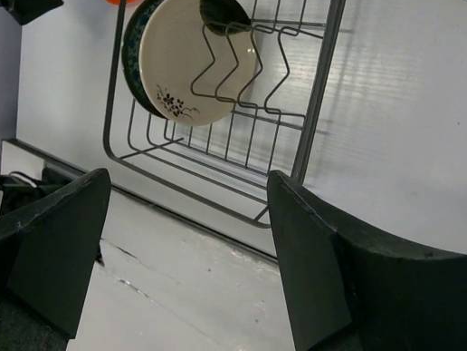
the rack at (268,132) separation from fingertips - 29.0 cm
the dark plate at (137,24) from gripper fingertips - 25.3 cm
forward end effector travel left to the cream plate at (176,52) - 21.8 cm
